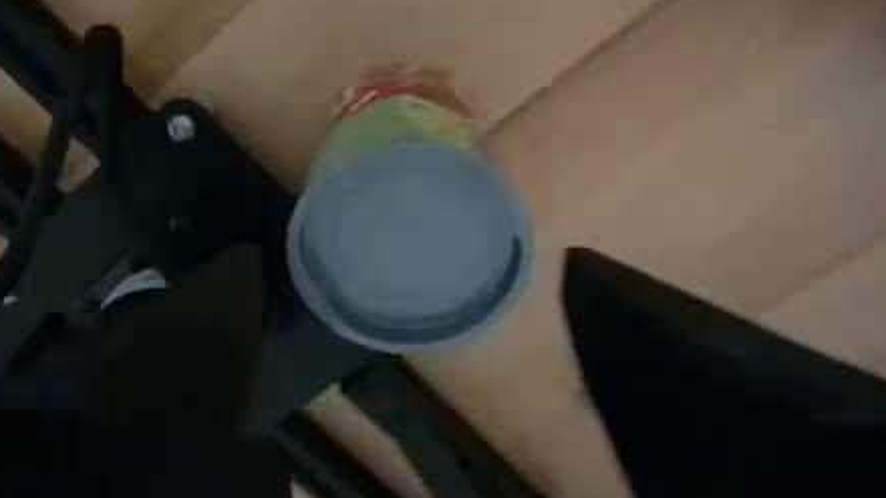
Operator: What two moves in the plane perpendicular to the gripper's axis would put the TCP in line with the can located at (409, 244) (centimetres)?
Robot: It's 0.2 cm to the right and 2.6 cm down in the gripper's frame.
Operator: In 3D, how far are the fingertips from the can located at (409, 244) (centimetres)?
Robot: I'd put it at 7.1 cm.
